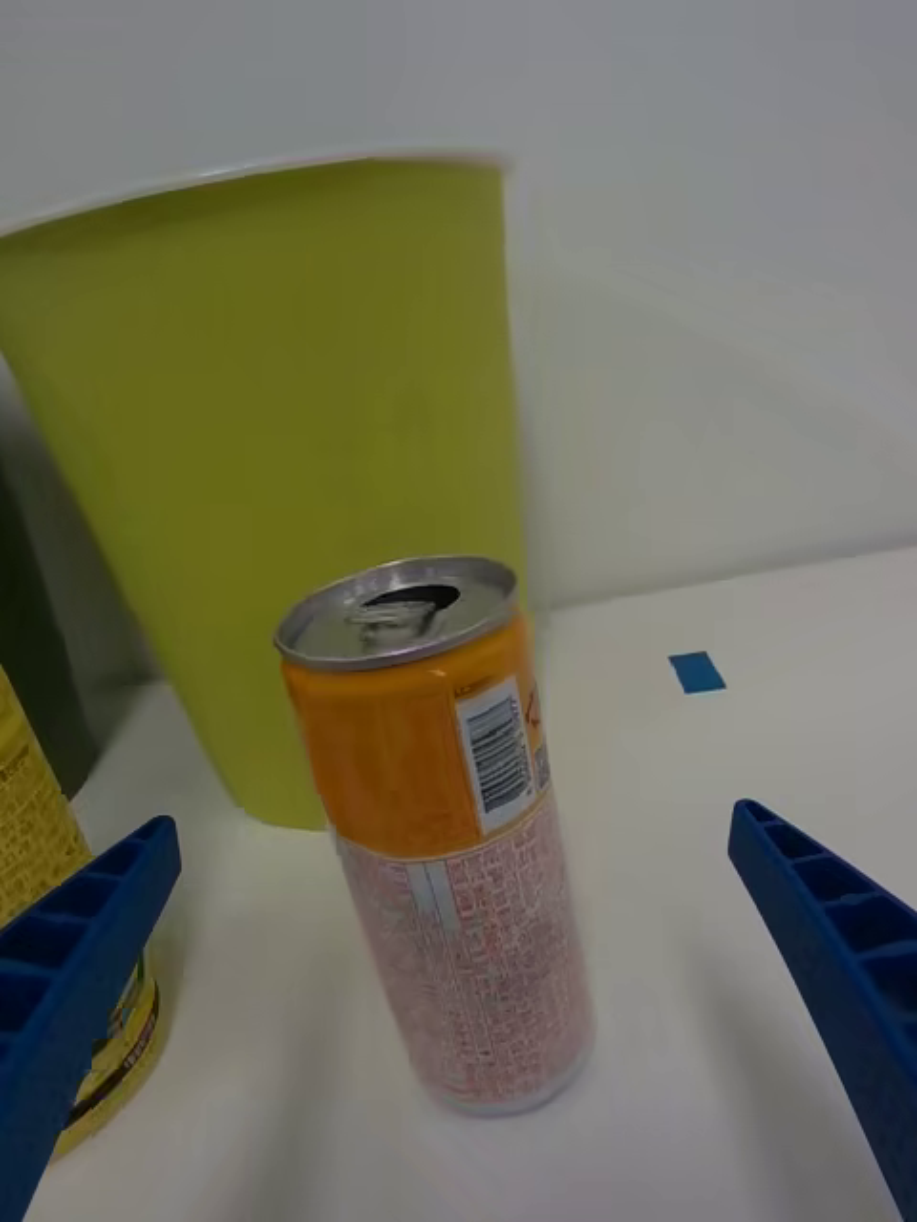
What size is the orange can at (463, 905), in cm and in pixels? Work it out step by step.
Physical span ≈ 13.6 cm
Edge pixels: (385, 566), (510, 1109)
Span in pixels = √((510 − 385)² + (1109 − 566)²) = 557 px
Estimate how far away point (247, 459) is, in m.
0.23
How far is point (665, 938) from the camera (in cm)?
22.6
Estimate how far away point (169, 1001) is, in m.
0.24
